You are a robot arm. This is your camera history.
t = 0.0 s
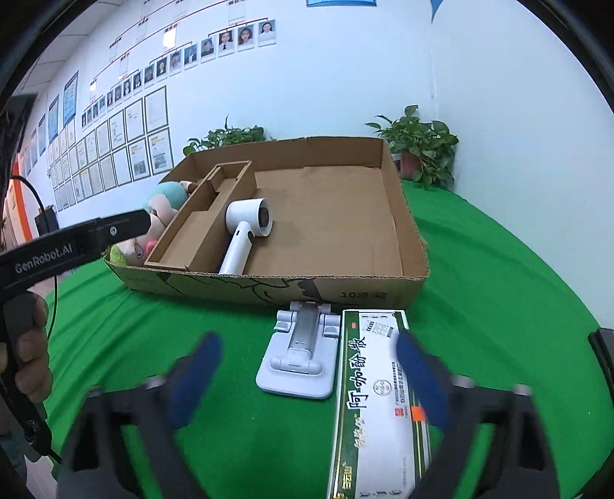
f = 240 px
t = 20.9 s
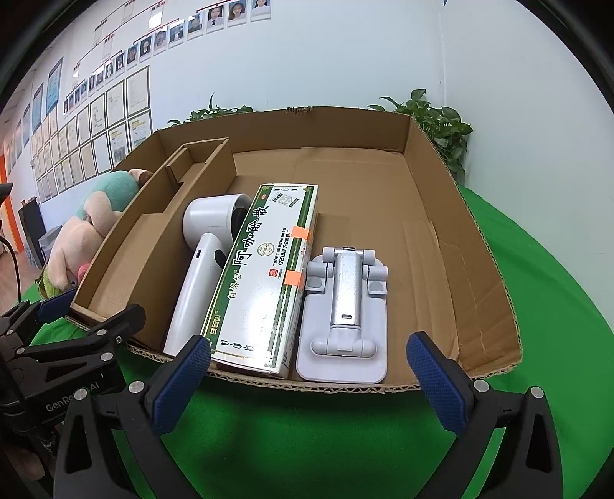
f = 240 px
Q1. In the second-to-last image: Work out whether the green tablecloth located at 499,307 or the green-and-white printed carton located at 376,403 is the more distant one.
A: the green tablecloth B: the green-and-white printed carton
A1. A: the green tablecloth

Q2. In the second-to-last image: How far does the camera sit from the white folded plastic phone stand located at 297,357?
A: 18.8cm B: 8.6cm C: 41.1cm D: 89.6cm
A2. A: 18.8cm

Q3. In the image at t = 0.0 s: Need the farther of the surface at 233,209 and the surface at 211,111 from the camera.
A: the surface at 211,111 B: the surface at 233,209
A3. A: the surface at 211,111

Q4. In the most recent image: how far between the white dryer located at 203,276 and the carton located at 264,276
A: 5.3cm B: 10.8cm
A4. A: 5.3cm

